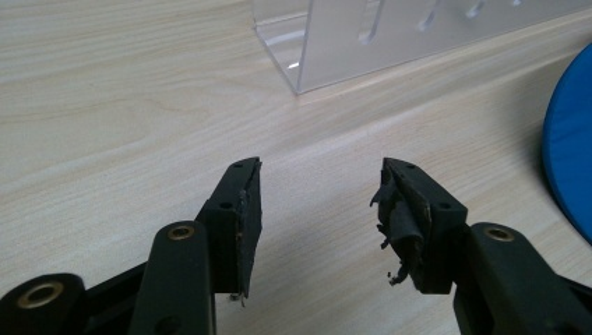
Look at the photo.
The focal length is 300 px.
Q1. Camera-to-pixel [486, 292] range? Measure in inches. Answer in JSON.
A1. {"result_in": 2.3}

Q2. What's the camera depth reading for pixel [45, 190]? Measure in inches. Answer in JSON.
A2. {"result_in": 5.1}

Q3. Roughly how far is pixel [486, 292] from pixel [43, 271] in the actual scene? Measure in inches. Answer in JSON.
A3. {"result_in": 5.7}

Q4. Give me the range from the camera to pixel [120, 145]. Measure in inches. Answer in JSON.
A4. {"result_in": 5.6}

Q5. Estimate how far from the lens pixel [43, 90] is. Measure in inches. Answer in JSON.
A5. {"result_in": 6.1}

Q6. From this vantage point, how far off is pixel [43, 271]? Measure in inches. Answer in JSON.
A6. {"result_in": 4.5}

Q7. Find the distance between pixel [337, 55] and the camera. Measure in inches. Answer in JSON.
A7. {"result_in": 6.1}

